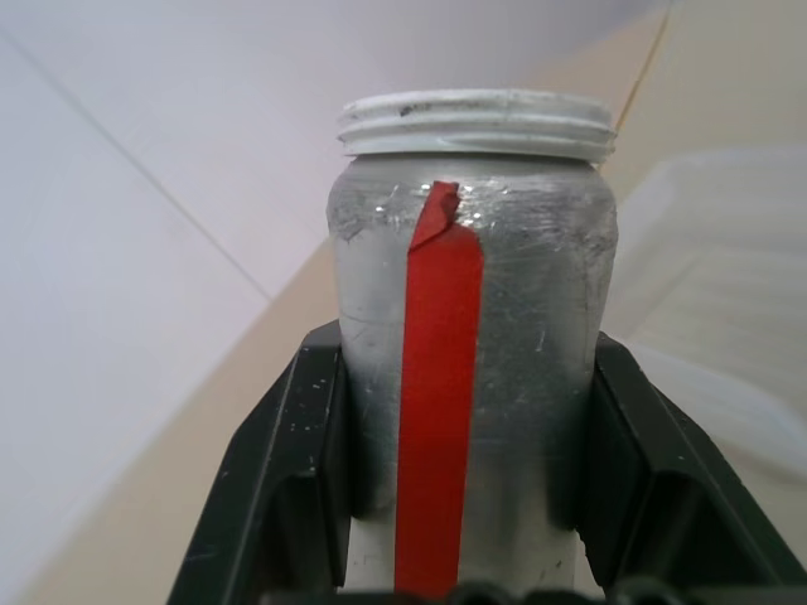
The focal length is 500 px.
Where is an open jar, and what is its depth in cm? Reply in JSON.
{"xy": [469, 316], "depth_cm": 6.1}
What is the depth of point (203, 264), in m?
0.556
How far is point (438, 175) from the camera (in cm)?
6.1
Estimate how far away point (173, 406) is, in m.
0.516
